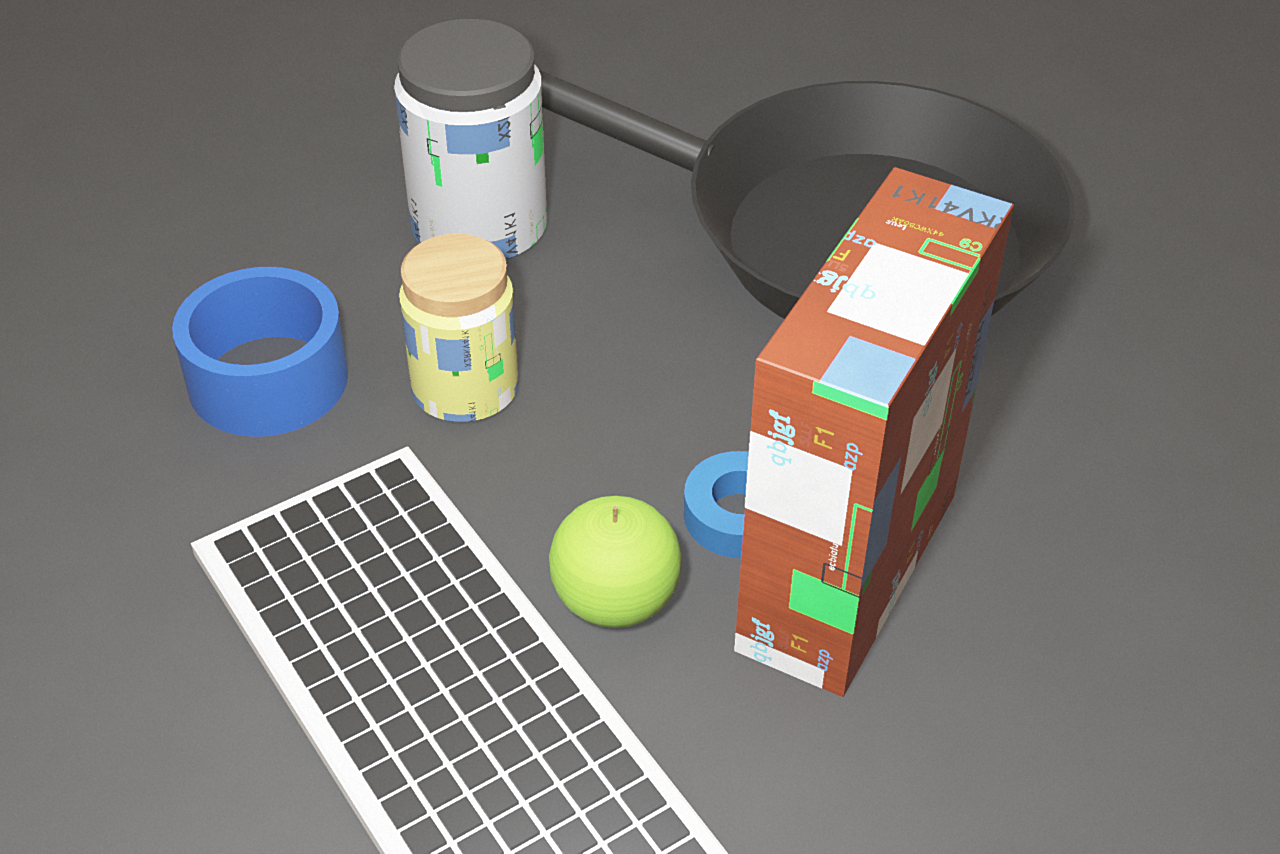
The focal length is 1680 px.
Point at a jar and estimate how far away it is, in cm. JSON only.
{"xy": [472, 134], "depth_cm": 99.7}
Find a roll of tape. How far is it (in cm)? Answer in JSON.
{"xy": [254, 317], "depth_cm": 101.3}
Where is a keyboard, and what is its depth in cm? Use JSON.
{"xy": [437, 678], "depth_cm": 83.2}
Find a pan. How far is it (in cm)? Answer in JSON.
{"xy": [833, 165], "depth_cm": 114.5}
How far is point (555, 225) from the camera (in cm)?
110.4
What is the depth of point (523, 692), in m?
0.822
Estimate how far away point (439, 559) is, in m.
0.885
